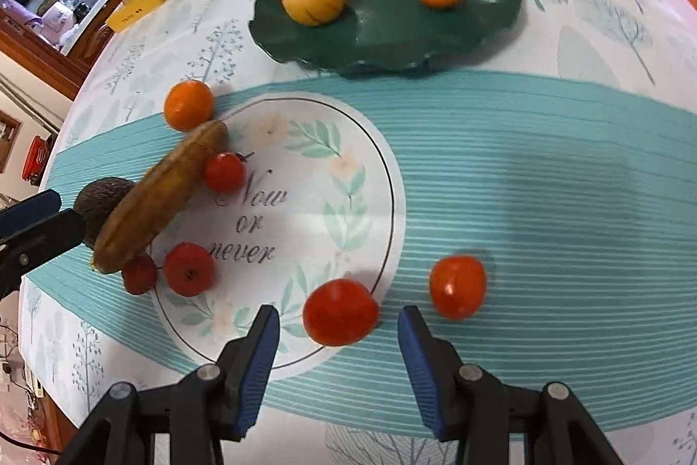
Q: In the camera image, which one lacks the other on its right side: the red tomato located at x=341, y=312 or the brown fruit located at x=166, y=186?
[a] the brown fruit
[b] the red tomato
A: [b]
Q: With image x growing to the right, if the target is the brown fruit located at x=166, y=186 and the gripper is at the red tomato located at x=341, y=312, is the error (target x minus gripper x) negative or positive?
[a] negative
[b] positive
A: [a]
